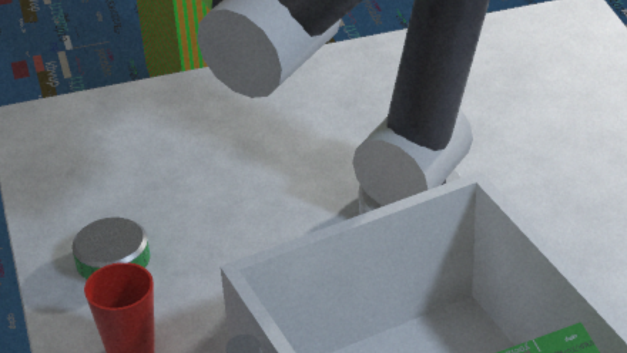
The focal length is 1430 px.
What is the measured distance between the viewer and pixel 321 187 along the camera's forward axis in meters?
1.766

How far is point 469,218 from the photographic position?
1525 mm

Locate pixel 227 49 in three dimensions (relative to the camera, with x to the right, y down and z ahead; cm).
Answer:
(-8.4, -12.5, 141.4)

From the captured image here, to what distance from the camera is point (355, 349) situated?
154.9 centimetres

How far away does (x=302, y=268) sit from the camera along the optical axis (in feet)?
4.760

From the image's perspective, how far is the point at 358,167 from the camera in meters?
1.650

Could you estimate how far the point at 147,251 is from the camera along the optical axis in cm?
166.1

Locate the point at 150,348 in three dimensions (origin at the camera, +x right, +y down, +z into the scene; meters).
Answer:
(-0.173, 0.183, 1.540)

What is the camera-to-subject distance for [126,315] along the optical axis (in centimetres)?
148.0

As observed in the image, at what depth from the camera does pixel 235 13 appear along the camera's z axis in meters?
1.378

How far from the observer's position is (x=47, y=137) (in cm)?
186.8
